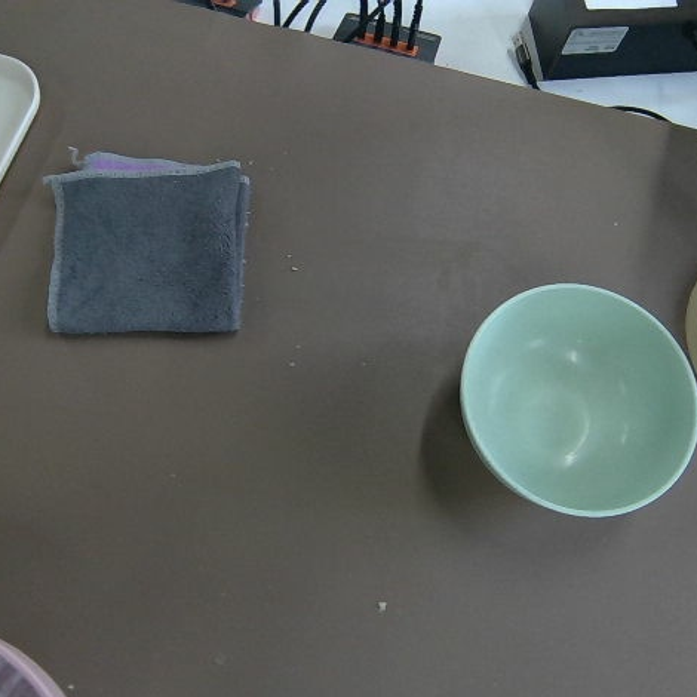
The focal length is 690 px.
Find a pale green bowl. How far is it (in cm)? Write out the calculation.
Location: (580, 392)
Endpoints: (579, 285), (579, 515)
Span in pixels = 515 - 285 = 230 px
Real span ~ 13.2 cm
Depth = focal length * real span / span in pixels = 690 * 13.2 / 230 = 39.6 cm
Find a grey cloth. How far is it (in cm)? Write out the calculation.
Location: (149, 238)
Endpoints: (55, 243), (243, 243)
Span in pixels = 243 - 55 = 188 px
Real span ~ 12.5 cm
Depth = focal length * real span / span in pixels = 690 * 12.5 / 188 = 45.9 cm
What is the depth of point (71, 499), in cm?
41.5
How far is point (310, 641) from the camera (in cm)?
39.5
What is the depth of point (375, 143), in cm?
49.7
